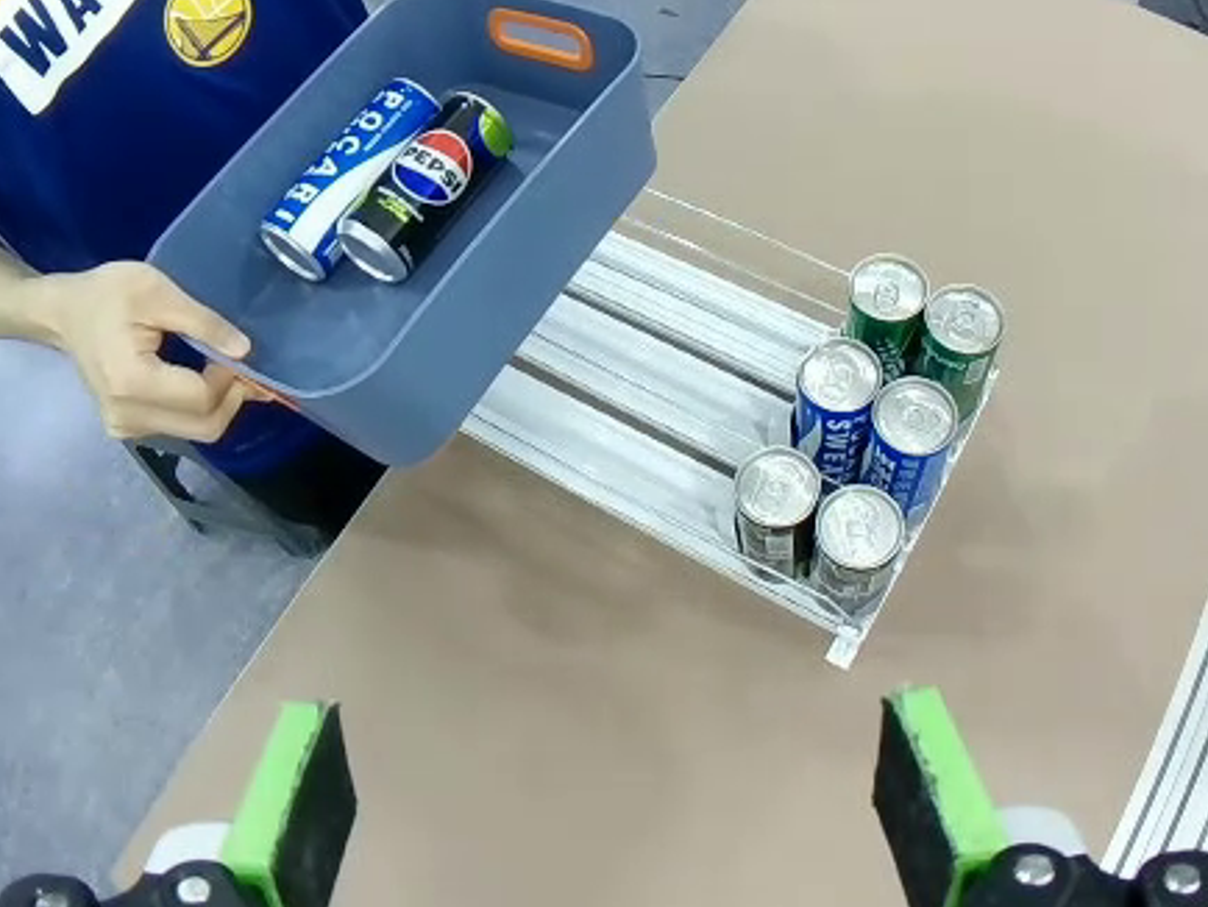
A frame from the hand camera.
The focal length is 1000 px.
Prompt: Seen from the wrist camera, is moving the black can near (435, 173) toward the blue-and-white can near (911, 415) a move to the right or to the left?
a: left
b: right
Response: b

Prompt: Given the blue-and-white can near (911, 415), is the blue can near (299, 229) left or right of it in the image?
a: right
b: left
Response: b

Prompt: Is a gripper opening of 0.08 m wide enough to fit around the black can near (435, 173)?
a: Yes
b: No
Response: a

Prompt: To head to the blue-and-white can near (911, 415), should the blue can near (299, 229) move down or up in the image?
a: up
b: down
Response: b

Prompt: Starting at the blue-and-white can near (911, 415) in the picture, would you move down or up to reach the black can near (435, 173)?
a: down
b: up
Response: b

